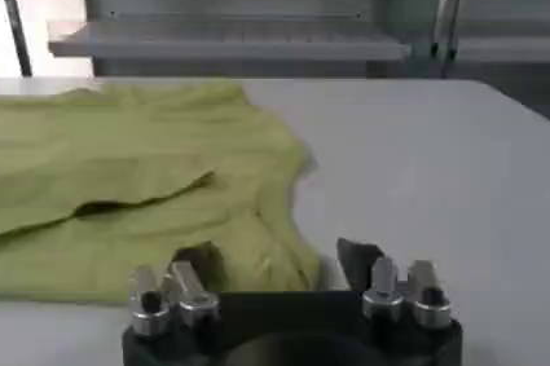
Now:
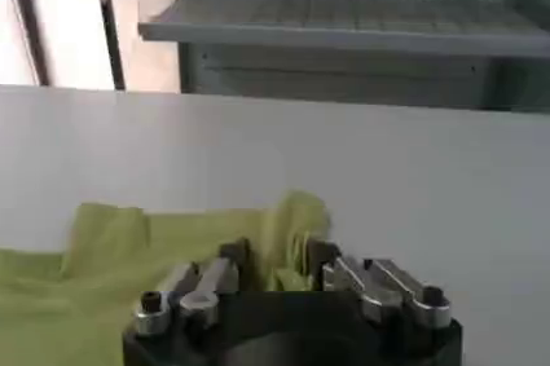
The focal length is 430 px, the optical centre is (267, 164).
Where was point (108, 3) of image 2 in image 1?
[18, 26]
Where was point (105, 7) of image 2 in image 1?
[15, 29]
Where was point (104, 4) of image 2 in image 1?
[14, 27]
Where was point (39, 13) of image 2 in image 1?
out of view
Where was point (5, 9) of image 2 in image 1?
out of view
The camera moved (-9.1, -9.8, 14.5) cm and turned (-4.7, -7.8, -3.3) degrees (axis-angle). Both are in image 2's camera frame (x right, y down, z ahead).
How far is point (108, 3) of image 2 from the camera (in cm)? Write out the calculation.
In image 1: (18, 26)
Lens distortion: small
Corrected for the turn = (18, 26) rotated by (4.7, 7.8, 3.3) degrees = (94, -16)
Parallax in y = -16 - 3 = -19 px
Pixels from centre = -16 - 164 = -180 px
Depth = (focal length * move down - pixels from centre * move ahead) / parallax = (430 * (-9.8) - (-180) * 14.5) / (-19) = (-4214 - (-2610)) / (-19) = -1604 / (-19) = 84.4 cm
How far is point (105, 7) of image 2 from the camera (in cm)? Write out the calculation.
In image 1: (15, 29)
Lens distortion: small
Corrected for the turn = (15, 29) rotated by (4.7, 7.8, 3.3) degrees = (91, -13)
Parallax in y = -13 - 7 = -20 px
Pixels from centre = -13 - 164 = -177 px
Depth = (focal length * move down - pixels from centre * move ahead) / parallax = (430 * (-9.8) - (-177) * 14.5) / (-20) = (-4214 - (-2566.5)) / (-20) = -1647.5 / (-20) = 82.4 cm
